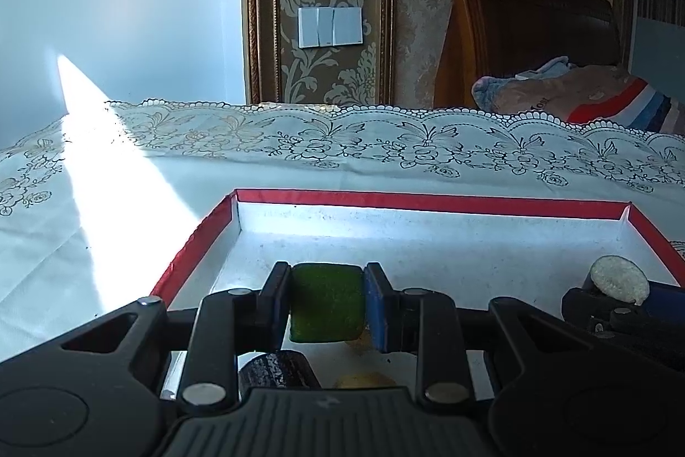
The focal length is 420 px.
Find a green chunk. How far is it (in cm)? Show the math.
Position in the image: (326, 292)
Opposite edges: (327, 263), (327, 342)
Size in pixels = 342 - 263 = 79 px
True size ~ 2.9 cm
Depth = focal length * true size / size in pixels = 420 * 2.9 / 79 = 15.4 cm
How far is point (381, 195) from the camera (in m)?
0.29
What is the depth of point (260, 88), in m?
0.84
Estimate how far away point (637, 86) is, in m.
1.39
